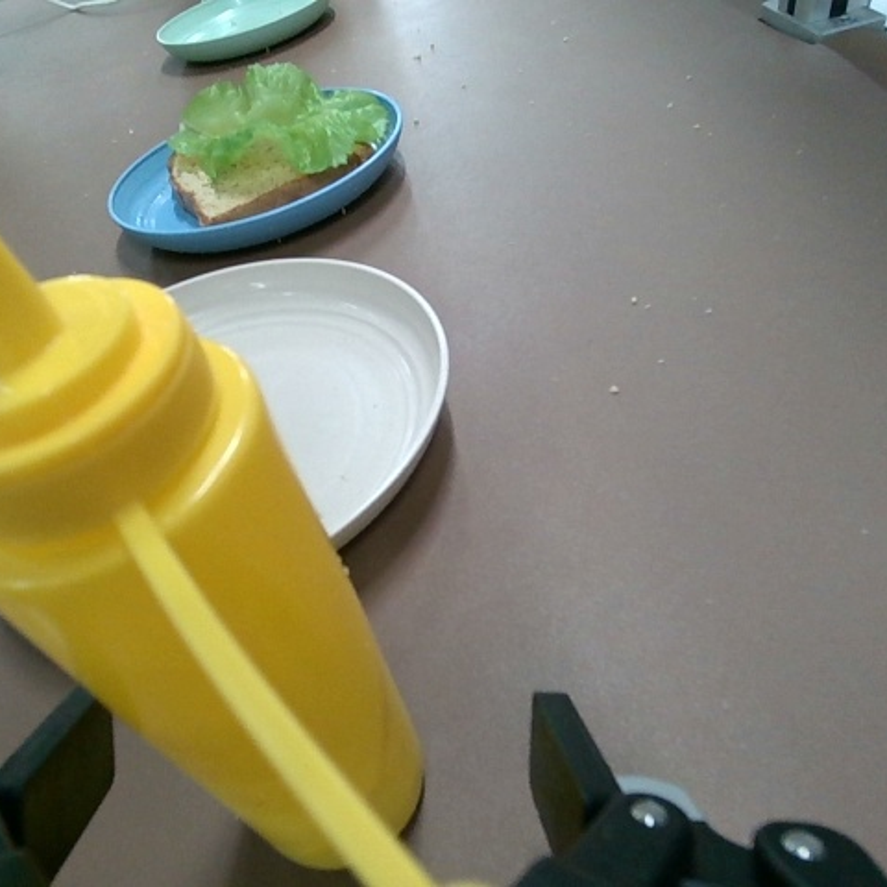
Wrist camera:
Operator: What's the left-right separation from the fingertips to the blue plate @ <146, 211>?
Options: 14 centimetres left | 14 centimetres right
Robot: 14 centimetres left
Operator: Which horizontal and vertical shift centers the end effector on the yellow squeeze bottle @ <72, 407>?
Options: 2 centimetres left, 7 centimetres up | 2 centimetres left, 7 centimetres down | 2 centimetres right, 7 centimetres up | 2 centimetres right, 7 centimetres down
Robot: 2 centimetres left, 7 centimetres up
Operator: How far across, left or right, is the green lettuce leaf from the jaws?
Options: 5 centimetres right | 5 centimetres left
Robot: 5 centimetres left
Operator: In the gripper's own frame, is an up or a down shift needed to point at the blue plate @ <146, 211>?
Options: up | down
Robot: up
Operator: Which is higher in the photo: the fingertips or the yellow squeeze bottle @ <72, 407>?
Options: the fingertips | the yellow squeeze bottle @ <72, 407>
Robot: the yellow squeeze bottle @ <72, 407>
